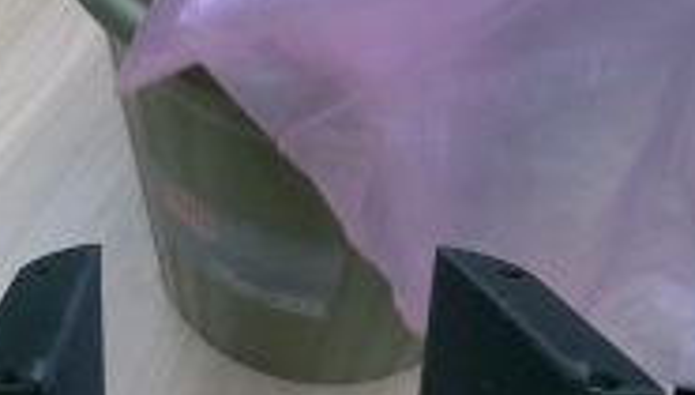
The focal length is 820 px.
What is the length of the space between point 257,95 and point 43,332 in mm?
102

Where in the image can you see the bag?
(602, 88)

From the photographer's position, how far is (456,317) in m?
0.099

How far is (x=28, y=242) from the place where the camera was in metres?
0.397

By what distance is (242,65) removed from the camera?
0.170m

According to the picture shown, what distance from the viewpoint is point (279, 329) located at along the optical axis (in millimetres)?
331

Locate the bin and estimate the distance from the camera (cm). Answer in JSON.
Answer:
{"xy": [246, 272], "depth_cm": 30.0}

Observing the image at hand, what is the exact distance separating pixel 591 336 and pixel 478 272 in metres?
0.016

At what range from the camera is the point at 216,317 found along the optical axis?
34.5 centimetres

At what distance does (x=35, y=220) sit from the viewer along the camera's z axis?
1.334 feet

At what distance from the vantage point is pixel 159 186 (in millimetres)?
293

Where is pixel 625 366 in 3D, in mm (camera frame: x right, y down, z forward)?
(25, 16, 80)

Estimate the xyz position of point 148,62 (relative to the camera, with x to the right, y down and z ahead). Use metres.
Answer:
(-0.044, -0.030, 0.175)

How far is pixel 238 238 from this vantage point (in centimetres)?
28.3
